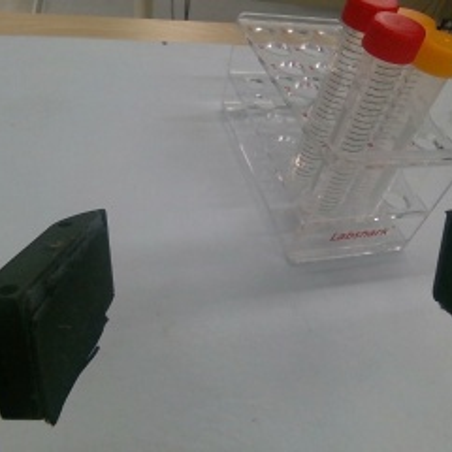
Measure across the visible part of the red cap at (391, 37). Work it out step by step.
True size ≈ 2.0 cm
Edges: (368, 27), (418, 49)
Size in the image = √((418 − 368)² + (49 − 27)²) = 55 px
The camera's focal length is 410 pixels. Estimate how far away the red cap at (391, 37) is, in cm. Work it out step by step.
Depth = focal length × true size ÷ size in the image = 410 × 2.0 ÷ 55 = 14.9 cm
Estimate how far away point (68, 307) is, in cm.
7.3
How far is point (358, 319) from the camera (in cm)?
21.1
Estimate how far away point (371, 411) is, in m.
0.179
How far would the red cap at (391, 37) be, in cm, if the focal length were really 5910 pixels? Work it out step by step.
Depth = focal length × true size ÷ size in the image = 5910 × 2.0 ÷ 55 = 214.9 cm
